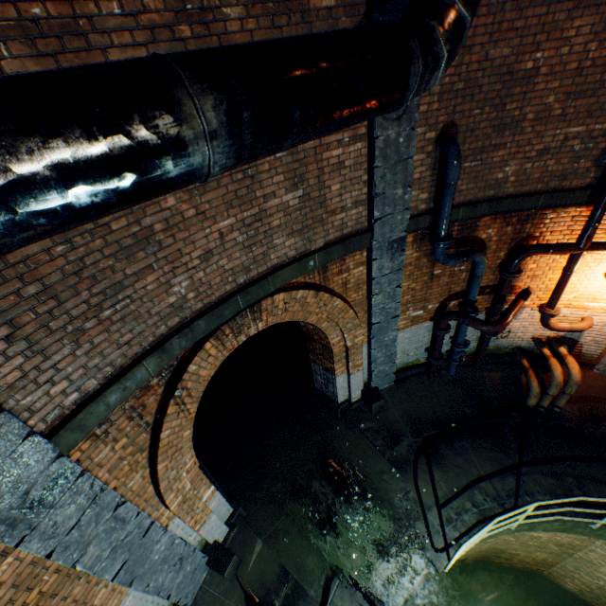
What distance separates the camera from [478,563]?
9.49m

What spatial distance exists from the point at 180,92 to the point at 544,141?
5.70 m

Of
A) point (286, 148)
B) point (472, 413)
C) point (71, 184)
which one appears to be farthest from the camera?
point (472, 413)

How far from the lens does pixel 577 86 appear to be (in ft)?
14.1

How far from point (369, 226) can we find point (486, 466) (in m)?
5.77

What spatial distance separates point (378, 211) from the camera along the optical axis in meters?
4.71

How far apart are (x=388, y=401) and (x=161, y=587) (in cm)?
560

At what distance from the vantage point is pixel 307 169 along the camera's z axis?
159 inches

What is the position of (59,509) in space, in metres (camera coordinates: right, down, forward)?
(-2.30, 1.95, 2.86)

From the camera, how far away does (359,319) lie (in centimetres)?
625

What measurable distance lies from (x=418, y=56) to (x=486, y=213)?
148 inches

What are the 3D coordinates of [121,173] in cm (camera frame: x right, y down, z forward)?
(-84, -60, 140)

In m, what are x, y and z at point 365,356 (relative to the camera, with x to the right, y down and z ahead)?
(1.44, 1.25, 7.05)

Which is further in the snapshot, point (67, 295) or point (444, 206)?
point (444, 206)

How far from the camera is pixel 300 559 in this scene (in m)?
5.79

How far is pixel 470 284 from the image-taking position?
6488mm

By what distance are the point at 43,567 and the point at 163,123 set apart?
14.0 ft

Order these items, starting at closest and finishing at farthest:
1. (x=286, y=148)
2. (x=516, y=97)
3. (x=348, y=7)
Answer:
(x=286, y=148)
(x=348, y=7)
(x=516, y=97)

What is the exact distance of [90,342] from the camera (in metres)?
2.97

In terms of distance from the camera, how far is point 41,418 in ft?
9.06

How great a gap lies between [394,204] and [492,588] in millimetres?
14490

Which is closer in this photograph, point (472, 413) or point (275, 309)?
point (275, 309)

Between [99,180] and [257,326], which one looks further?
[257,326]
